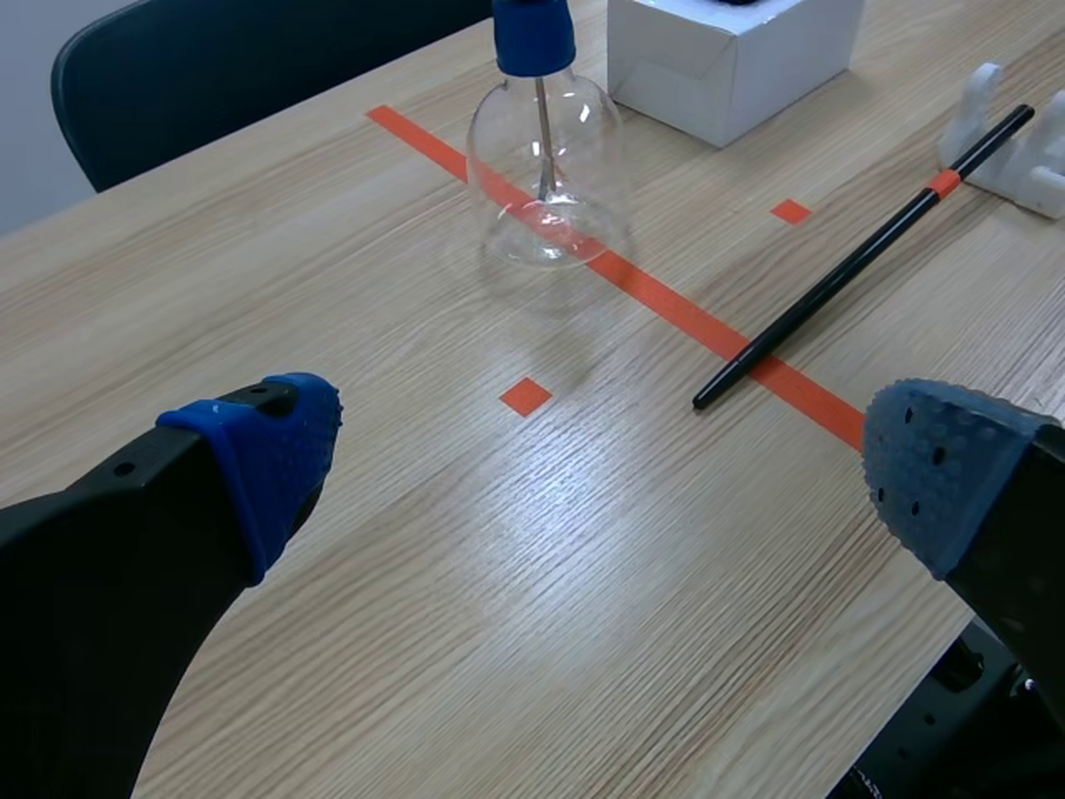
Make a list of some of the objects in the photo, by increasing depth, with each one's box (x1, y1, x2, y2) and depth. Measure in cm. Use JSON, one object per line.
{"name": "orange tape", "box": [368, 107, 864, 451], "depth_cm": 32.0}
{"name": "orange tape", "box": [501, 378, 552, 416], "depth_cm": 33.7}
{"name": "clear glass bottle", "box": [468, 0, 627, 266], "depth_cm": 35.0}
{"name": "orange tape", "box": [927, 170, 962, 200], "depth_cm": 36.8}
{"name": "orange tape", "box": [770, 198, 812, 225], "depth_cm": 40.9}
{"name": "white box", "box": [607, 0, 864, 146], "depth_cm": 42.2}
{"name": "black chair", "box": [52, 0, 491, 191], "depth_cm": 51.9}

